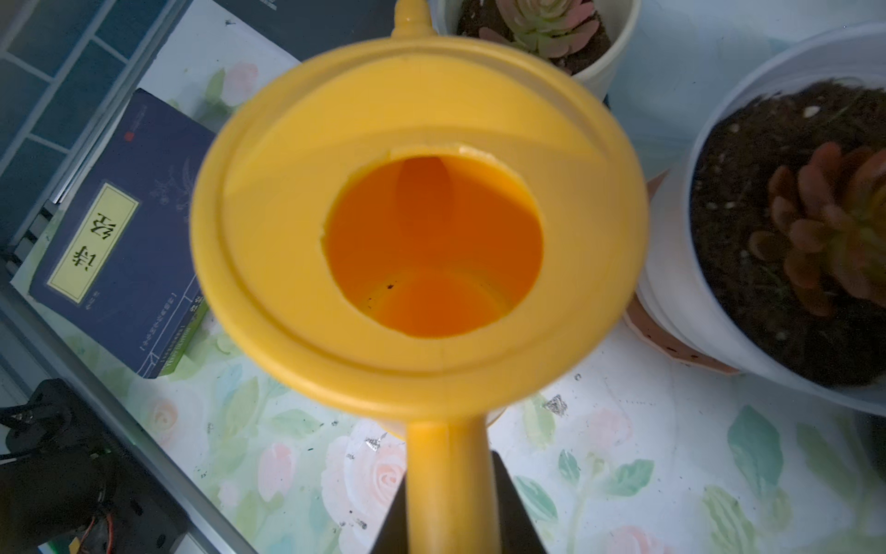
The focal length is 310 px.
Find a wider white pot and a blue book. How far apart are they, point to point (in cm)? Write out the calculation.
Wider white pot: pixel (598, 70), depth ≈ 15.1 cm
Blue book: pixel (115, 278), depth ≈ 25.4 cm
Offset in the image plane ≈ 35.7 cm
Depth offset = 25.4 - 15.1 = 10.3 cm
Straight-line distance = √(offset in the image plane² + depth offset²) = √(35.7² + 10.3²) = 37.2 cm
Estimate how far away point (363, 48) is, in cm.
7.0
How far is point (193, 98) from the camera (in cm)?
31.5
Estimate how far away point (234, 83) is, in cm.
31.0
